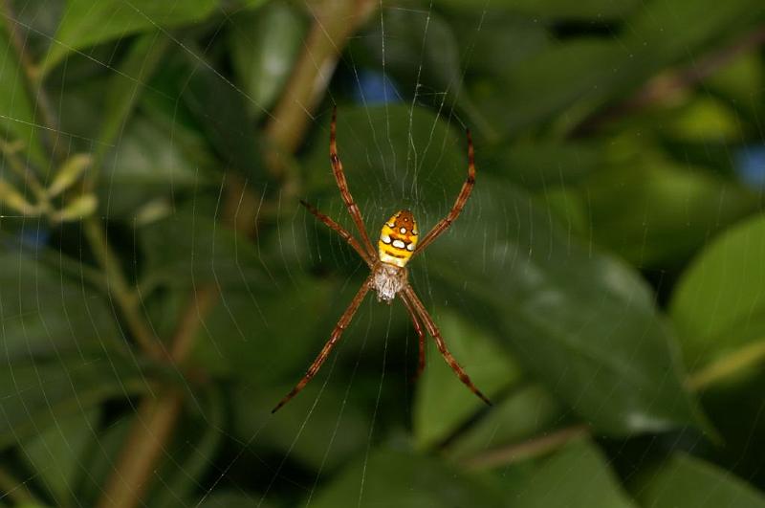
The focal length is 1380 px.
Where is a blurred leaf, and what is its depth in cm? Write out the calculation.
Position in the image: (519, 275)
Opposite edges: (341, 111), (686, 424)
Span in pixels = sqrt((686 - 341)^2 + (424 - 111)^2) = 466 px
Actual span ≈ 8.0 cm
Distance = focal length * actual span / span in pixels = 1380 * 8.0 / 466 = 23.7 cm
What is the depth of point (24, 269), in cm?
23.0
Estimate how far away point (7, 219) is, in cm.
23.6
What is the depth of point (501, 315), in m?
0.239
